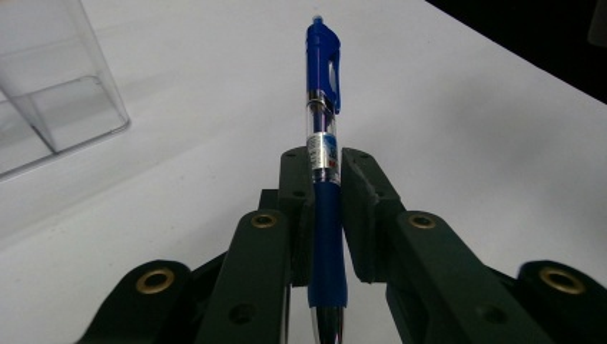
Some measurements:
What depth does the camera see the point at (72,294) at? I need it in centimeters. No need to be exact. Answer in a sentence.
The point at (72,294) appears at a camera distance of 13 centimeters.
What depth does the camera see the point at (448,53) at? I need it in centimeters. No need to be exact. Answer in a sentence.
The point at (448,53) appears at a camera distance of 29 centimeters.
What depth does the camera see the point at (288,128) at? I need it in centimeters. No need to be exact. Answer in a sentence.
The point at (288,128) appears at a camera distance of 21 centimeters.
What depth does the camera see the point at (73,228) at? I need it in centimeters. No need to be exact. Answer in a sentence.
The point at (73,228) appears at a camera distance of 15 centimeters.
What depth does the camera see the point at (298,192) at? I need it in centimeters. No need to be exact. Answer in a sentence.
The point at (298,192) appears at a camera distance of 8 centimeters.
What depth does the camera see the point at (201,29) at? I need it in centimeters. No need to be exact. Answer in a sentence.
The point at (201,29) appears at a camera distance of 26 centimeters.
